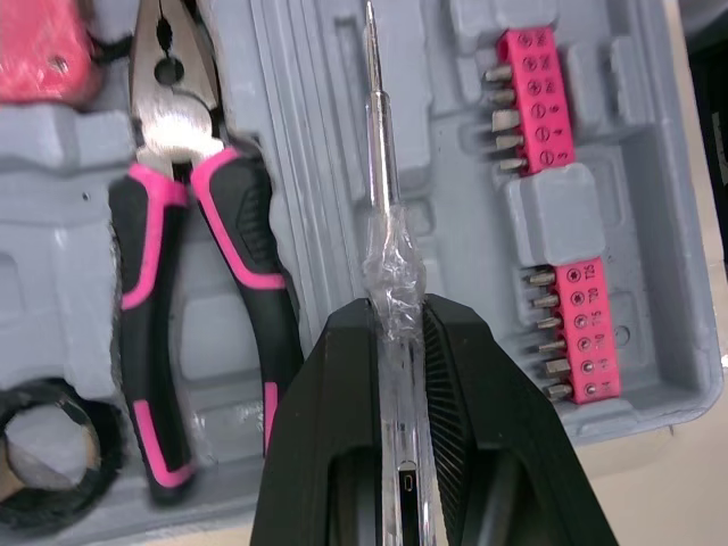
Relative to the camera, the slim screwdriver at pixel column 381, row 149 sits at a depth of 11.1 centimeters.
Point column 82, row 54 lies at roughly 13.3 centimeters from the camera.
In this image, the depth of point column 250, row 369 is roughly 14.6 centimeters.
